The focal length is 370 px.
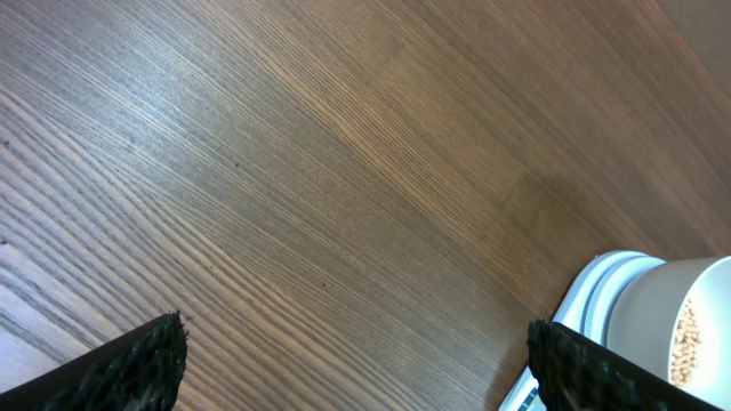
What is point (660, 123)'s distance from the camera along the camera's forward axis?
415mm

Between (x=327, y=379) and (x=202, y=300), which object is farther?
(x=327, y=379)

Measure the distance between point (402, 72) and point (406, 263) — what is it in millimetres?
161

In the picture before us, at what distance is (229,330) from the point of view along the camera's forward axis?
260 millimetres

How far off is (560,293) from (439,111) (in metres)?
0.210

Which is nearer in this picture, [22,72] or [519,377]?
[22,72]

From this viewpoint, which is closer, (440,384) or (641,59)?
(440,384)

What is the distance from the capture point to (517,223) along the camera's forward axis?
0.343 metres

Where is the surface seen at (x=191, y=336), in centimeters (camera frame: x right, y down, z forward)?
(-12.0, 8.8, 25.2)

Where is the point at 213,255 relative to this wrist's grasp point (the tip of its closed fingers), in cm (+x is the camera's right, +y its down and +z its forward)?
(-10.7, 0.0, 16.5)

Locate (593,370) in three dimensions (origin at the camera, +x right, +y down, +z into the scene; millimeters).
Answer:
(47, 34, 75)

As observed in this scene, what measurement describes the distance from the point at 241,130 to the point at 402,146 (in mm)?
128

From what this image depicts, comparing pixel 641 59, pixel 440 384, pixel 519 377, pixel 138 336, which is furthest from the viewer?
pixel 641 59

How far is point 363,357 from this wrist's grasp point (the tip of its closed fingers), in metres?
0.212

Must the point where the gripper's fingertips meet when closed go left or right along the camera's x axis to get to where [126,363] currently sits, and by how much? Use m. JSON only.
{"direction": "left", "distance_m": 0.046}

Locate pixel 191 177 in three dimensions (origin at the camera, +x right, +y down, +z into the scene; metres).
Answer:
(-0.123, -0.021, 0.258)

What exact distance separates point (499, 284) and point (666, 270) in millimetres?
131

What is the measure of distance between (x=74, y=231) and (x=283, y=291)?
14.0cm

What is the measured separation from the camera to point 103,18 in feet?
0.809

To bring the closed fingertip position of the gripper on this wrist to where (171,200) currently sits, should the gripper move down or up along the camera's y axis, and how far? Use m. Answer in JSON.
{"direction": "up", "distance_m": 0.038}

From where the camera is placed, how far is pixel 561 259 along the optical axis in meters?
0.358

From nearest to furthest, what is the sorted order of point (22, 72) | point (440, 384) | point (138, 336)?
1. point (138, 336)
2. point (22, 72)
3. point (440, 384)

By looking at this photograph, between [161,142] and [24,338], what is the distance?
0.475ft

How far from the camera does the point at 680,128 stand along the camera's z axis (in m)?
0.426

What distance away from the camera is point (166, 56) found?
0.845ft

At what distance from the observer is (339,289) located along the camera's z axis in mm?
287

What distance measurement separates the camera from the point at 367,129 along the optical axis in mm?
302
